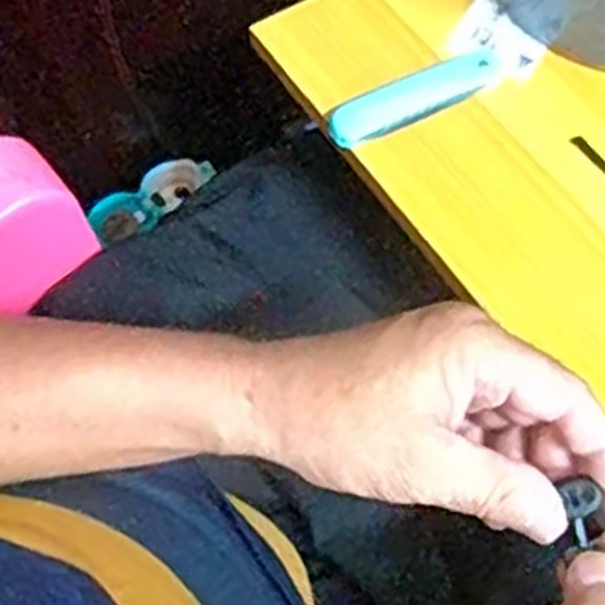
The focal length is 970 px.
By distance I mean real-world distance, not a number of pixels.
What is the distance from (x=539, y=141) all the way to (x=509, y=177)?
2.7 cm

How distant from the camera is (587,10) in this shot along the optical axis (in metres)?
0.496

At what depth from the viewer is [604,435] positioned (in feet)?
1.134

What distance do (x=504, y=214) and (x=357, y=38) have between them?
0.486ft

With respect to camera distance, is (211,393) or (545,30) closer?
(211,393)

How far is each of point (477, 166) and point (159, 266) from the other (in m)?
0.176

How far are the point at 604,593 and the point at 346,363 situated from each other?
4.73 inches

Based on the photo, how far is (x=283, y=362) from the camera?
0.353m

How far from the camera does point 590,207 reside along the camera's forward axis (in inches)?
18.88

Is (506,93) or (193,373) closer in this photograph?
(193,373)

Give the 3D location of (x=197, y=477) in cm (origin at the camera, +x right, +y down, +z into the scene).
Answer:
(-4.5, 7.6, 43.2)

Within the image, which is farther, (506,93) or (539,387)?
(506,93)

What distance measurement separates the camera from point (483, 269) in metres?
0.471

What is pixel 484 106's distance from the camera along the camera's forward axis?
49.6 centimetres

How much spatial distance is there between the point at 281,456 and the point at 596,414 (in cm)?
11.3

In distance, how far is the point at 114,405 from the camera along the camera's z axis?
0.353 meters

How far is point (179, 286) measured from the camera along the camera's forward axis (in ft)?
1.714

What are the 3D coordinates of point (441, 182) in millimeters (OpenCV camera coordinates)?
(70, -61, 484)

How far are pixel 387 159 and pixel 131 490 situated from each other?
0.663ft

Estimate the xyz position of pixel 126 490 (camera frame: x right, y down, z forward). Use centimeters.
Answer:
(-7.4, 7.9, 42.0)

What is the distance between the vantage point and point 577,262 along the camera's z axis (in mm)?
468
